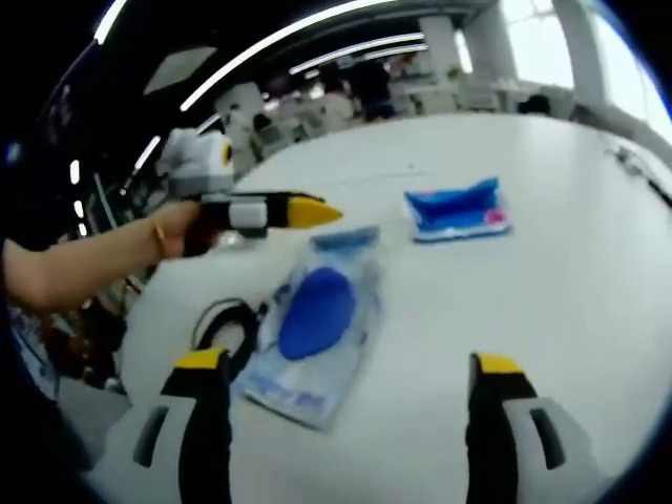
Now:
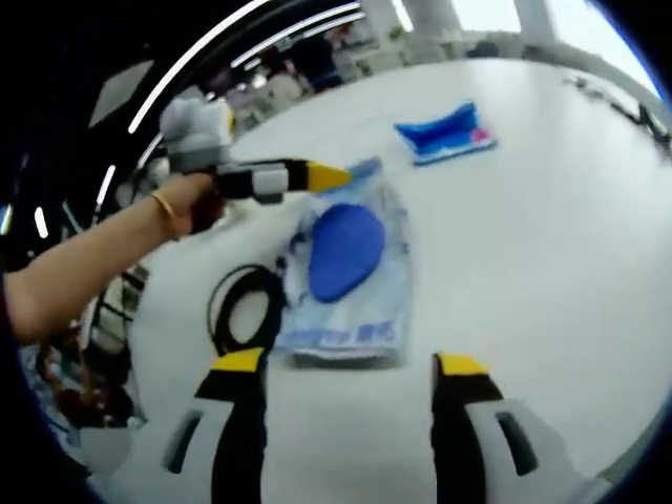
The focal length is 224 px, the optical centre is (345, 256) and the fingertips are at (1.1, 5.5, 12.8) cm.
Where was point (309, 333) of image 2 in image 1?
[262, 379]
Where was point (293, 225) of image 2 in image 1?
[284, 274]
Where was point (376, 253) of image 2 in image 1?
[339, 330]
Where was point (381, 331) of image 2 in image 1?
[315, 403]
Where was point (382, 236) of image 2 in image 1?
[350, 315]
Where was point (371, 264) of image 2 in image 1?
[331, 338]
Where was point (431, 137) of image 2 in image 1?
[441, 211]
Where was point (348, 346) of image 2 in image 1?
[288, 404]
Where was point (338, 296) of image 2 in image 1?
[297, 357]
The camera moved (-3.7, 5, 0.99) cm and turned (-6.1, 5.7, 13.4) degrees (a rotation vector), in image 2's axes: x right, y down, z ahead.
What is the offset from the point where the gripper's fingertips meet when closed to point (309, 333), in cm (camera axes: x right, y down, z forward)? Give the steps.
Same point in image 1: (262, 379)
Lens distortion: too large to triangulate
Estimated depth ≈ 16.4 cm
Right of the camera ≈ -2.8 cm
Down from the camera ≈ 6.0 cm
From the fingertips = (right, down, depth) - fingertips = (-2.8, 6.0, 16.4) - (1.1, 5.5, 12.8) = (-3.9, 0.5, 3.6) cm
Between the fingers? no
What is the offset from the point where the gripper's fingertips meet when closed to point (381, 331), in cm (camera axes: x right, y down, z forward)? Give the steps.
Same point in image 1: (315, 403)
Lens distortion: significant, but it mostly cancels in the depth
Corrected for the turn = (315, 403) rotated by (6.1, -5.7, -13.4) degrees = (325, 378)
Parallax in x = 325 - 381 = -56 px
Pixels from centre = 325 - 345 = -20 px
Depth = (focal length · move right - pixels from centre · move ahead) / parallax = (224 · (-3.7) - (-20) · 0.99) / (-56) = (-828.8 - (-19.8)) / (-56) = -809 / (-56) = 14.4 cm
Right of the camera ≈ 2.4 cm
Down from the camera ≈ 5.1 cm
From the fingertips = (right, down, depth) - fingertips = (2.4, 5.1, 14.4) - (1.1, 5.5, 12.8) = (1.3, -0.4, 1.6) cm
Between the fingers? no
